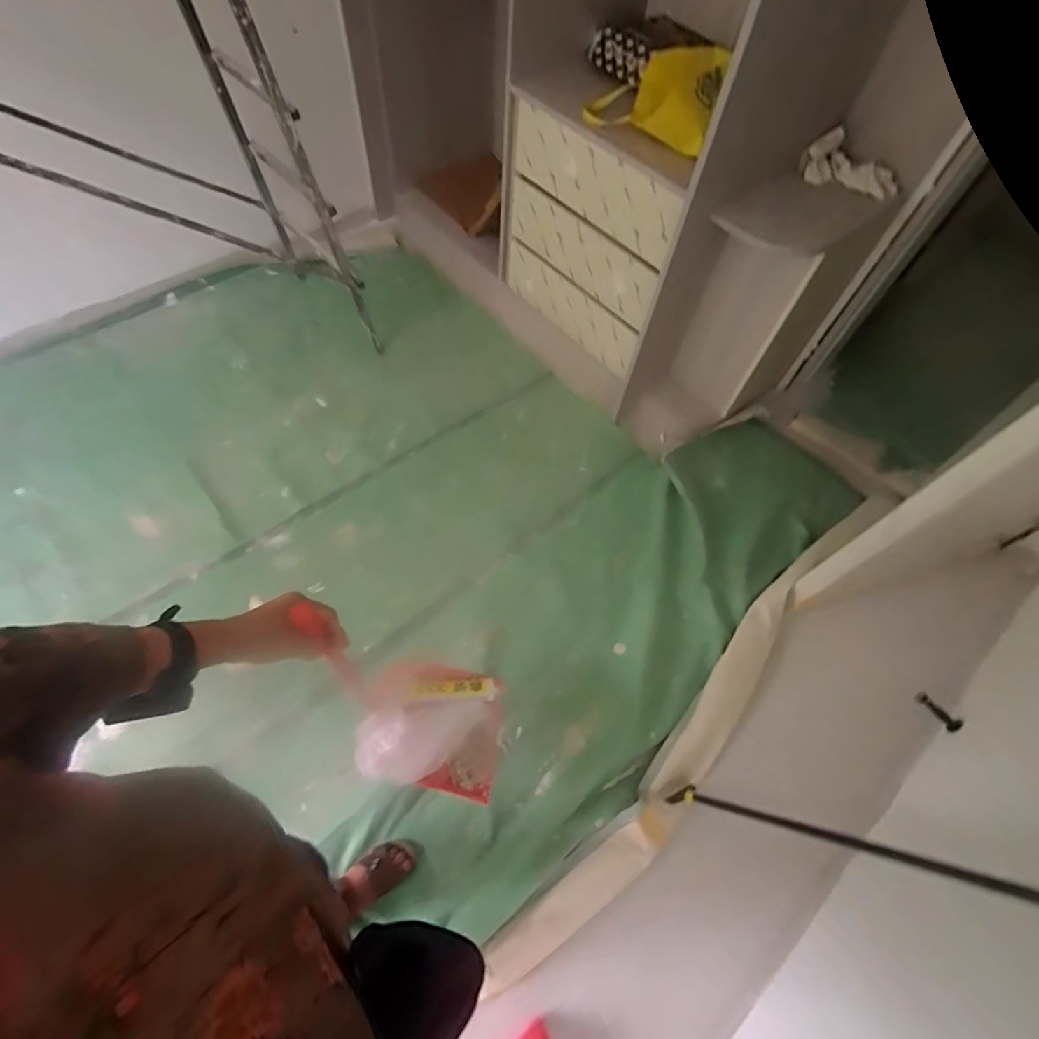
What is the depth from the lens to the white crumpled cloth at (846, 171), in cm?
129.9
